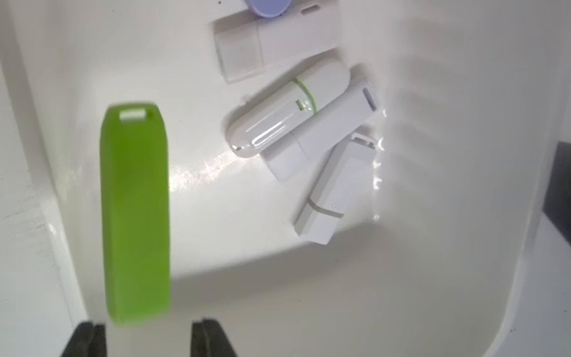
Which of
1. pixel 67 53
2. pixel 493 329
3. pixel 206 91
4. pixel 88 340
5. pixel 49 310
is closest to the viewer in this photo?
pixel 88 340

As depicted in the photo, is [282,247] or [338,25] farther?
[282,247]

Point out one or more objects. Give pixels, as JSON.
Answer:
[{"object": "lime-green usb flash drive", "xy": [136, 214]}]

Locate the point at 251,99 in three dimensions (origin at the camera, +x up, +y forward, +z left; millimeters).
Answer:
(33, 192, 15)

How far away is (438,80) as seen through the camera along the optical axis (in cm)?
21.5

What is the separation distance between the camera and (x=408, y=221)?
24.9 centimetres

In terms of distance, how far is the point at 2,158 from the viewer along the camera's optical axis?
0.513 ft

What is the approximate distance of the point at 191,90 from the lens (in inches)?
7.00

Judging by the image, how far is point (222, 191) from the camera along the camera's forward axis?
209 millimetres

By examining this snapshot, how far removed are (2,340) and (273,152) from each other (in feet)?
0.531

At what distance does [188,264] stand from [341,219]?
83mm

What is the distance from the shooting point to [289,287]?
0.834ft

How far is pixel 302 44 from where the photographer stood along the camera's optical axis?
18.8cm

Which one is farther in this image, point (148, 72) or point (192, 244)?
point (192, 244)

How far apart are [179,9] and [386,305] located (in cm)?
17.1

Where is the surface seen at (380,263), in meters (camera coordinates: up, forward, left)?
(-0.039, 0.257, -0.044)

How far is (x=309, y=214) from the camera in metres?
0.235

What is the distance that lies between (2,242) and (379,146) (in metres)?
0.185
